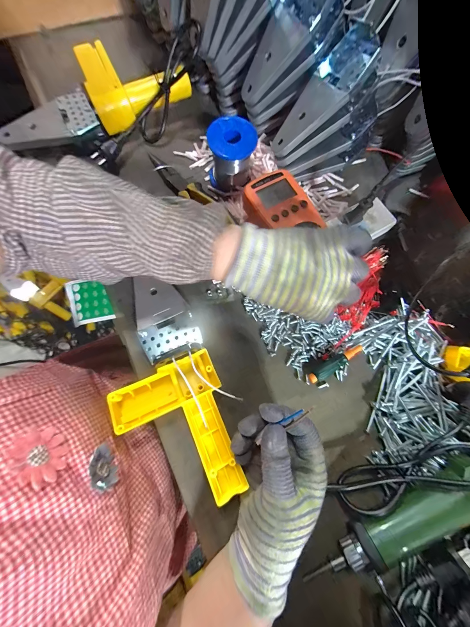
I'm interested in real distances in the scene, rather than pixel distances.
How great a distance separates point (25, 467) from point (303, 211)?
0.326 meters

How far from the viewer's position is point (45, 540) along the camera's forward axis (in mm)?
139

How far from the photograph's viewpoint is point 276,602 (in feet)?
0.567

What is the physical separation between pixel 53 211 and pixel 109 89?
0.254 metres

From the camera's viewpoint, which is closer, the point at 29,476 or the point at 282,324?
the point at 29,476

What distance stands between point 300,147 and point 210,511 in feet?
1.479

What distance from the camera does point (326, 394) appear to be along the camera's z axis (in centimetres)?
27.7

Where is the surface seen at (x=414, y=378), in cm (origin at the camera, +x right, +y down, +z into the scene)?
(22.3, 8.1, 27.3)

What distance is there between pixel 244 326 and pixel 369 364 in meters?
0.168

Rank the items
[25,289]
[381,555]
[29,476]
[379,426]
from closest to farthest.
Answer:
[29,476]
[381,555]
[379,426]
[25,289]

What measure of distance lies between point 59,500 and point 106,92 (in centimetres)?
44.6

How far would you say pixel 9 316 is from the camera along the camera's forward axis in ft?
2.934

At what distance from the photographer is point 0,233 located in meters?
0.172

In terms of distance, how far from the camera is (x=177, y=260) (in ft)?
0.619

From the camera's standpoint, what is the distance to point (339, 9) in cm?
23.9

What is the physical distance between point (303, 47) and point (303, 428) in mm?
412

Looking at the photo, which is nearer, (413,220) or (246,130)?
(246,130)

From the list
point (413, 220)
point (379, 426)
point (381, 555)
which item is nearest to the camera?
point (381, 555)

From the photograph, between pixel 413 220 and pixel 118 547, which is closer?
pixel 118 547

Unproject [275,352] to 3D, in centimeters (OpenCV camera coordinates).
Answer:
(5.1, 5.0, 28.1)

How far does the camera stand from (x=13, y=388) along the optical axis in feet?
0.554

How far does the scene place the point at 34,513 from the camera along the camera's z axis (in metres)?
0.141

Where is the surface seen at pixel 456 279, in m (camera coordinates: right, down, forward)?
(0.287, -0.044, 0.285)
